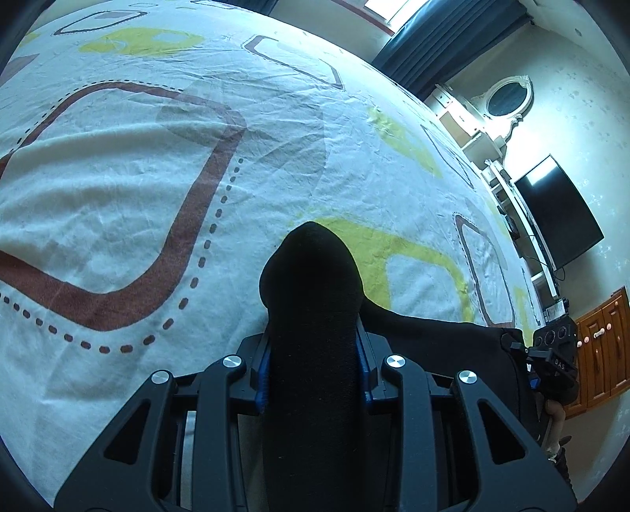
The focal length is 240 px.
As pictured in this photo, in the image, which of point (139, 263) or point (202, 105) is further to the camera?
point (202, 105)

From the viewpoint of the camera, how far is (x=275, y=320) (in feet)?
0.29

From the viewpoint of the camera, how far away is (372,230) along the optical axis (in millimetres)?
214

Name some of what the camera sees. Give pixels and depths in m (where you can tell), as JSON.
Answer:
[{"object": "white dresser", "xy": [484, 130], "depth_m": 1.593}, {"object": "wooden cabinet", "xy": [602, 347]}, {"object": "black pants", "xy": [310, 299], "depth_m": 0.090}, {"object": "patterned bedsheet", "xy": [157, 157], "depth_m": 0.133}, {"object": "television", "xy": [558, 212]}]

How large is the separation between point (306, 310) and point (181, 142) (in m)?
0.16

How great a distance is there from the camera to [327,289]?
92mm

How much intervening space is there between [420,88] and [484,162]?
1.32 meters

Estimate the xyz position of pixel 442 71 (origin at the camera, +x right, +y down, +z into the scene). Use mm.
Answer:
(1545, -2217, 1973)

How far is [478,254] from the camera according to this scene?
0.37 m

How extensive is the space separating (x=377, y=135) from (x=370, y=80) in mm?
497

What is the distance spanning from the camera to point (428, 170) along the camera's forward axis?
0.42 m

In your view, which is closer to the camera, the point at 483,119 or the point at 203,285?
the point at 203,285

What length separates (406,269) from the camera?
213mm

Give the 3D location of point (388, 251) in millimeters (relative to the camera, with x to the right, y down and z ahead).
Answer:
(67, -3, 212)

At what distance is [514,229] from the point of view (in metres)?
1.41

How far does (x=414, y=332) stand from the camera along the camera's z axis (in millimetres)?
161

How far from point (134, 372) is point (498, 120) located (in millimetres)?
3032

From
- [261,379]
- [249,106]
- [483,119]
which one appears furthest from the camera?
[483,119]
